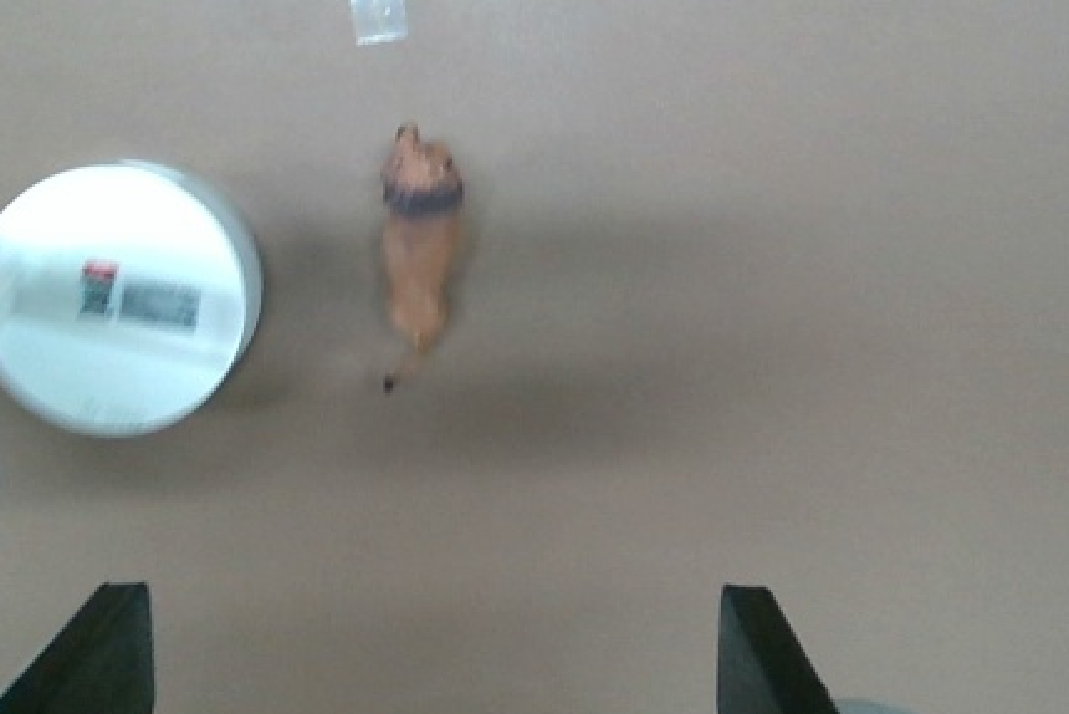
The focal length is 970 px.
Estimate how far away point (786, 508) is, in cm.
48.6
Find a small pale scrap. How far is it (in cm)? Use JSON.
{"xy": [376, 8], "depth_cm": 43.5}
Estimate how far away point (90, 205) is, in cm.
40.9
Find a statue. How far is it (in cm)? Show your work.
Pixel: (423, 240)
Opposite edges: (384, 257), (456, 257)
Span in the image = 456 − 384 = 72 px
True span ≈ 3.0 cm
Distance from the camera = focal length × true span ÷ span in the image = 970 × 3.0 ÷ 72 = 40.4 cm
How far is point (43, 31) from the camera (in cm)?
42.8
